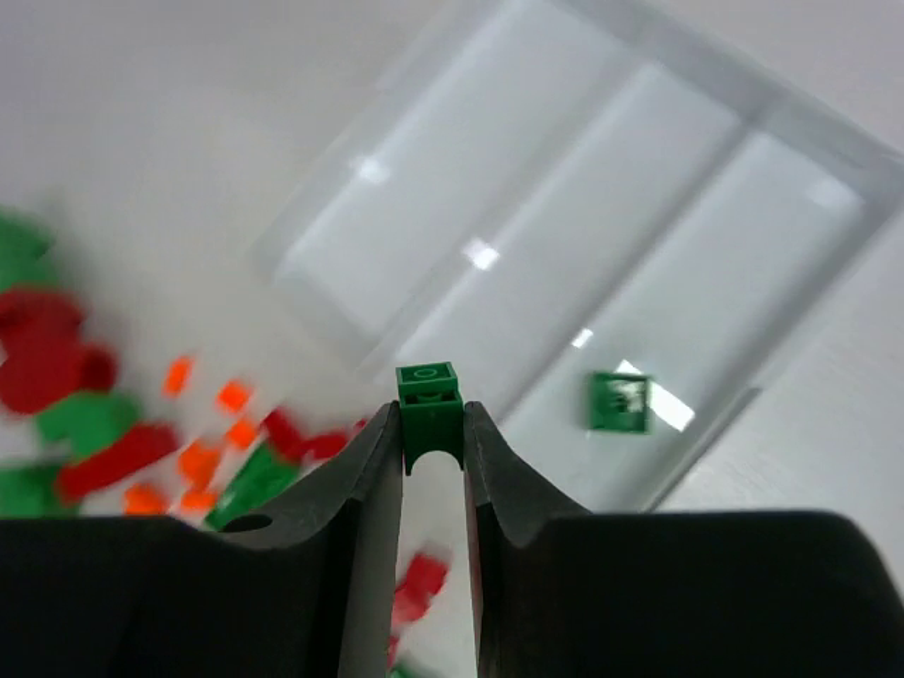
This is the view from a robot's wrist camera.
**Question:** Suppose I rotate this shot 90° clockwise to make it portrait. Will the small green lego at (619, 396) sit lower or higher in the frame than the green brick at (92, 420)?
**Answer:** lower

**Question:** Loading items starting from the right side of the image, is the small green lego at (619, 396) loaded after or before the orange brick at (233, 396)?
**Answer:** before

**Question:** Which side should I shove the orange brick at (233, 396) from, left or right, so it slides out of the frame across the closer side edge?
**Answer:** right

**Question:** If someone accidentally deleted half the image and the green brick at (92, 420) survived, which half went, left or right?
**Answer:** right

